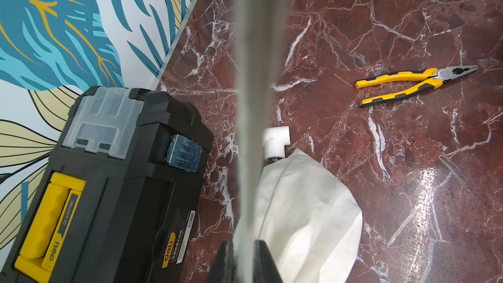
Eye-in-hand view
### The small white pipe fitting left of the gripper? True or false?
False.

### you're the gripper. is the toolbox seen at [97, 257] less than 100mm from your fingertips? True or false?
False.

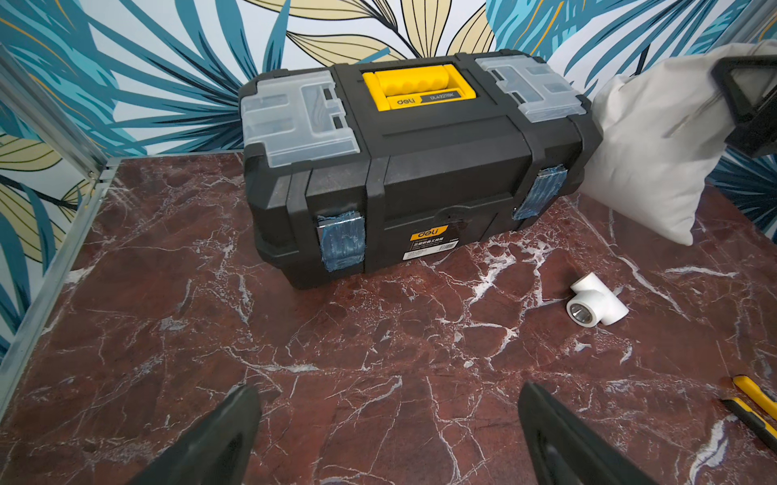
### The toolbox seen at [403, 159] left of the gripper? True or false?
False.

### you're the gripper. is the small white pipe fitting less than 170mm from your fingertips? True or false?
False.

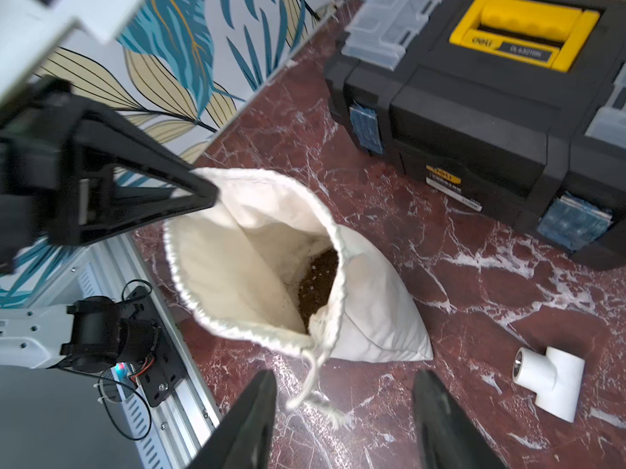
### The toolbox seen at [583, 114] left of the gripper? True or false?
False.

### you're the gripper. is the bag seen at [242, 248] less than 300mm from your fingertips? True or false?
True.

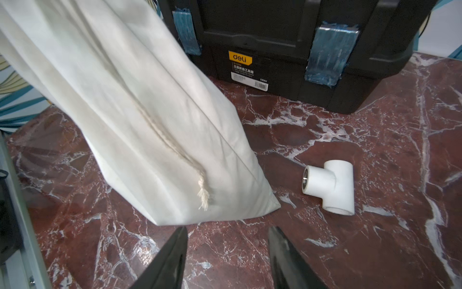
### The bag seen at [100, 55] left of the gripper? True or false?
True.

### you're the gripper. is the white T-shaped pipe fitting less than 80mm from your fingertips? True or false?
False.

